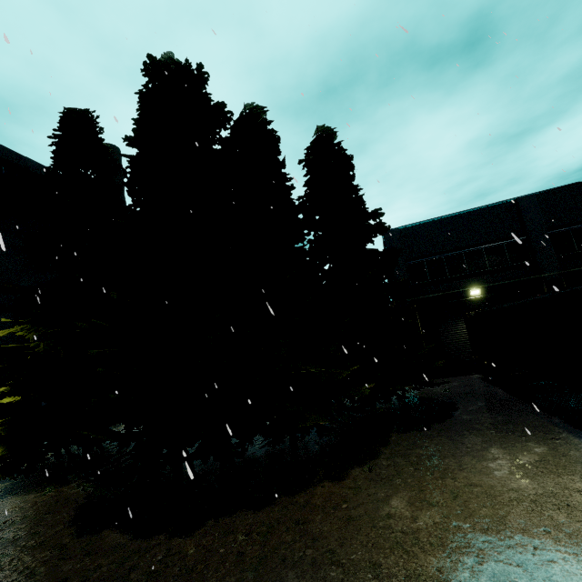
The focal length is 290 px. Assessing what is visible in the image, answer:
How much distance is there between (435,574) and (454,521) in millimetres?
1243

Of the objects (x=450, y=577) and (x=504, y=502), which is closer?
(x=450, y=577)

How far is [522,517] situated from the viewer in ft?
15.2

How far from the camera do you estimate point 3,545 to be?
20.2ft

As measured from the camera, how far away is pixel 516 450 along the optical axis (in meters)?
6.94

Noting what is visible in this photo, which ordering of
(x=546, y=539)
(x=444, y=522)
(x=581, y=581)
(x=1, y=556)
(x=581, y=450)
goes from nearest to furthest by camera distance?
(x=581, y=581)
(x=546, y=539)
(x=444, y=522)
(x=1, y=556)
(x=581, y=450)

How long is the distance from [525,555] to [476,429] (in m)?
5.34

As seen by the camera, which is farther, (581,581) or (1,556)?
(1,556)

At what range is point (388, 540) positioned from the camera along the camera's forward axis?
456cm

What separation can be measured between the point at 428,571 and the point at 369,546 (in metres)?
0.90

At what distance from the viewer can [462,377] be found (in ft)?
56.0

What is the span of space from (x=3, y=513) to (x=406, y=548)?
33.6 ft

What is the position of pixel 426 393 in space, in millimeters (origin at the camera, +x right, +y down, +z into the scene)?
(6714, 5087, 14469)

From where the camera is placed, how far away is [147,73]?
1036 cm

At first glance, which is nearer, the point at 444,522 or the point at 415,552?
the point at 415,552

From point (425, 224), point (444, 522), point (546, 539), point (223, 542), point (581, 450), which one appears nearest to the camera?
point (546, 539)

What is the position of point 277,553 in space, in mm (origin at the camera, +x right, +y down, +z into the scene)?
(-211, 4194, 4652)

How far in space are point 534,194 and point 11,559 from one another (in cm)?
2601

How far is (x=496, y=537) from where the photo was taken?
169 inches

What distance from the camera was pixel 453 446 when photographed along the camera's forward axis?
7676mm

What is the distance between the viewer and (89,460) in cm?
1154

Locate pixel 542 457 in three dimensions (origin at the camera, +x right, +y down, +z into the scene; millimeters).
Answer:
(5535, 3674, 6406)

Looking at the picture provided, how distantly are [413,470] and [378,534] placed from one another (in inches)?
95.3
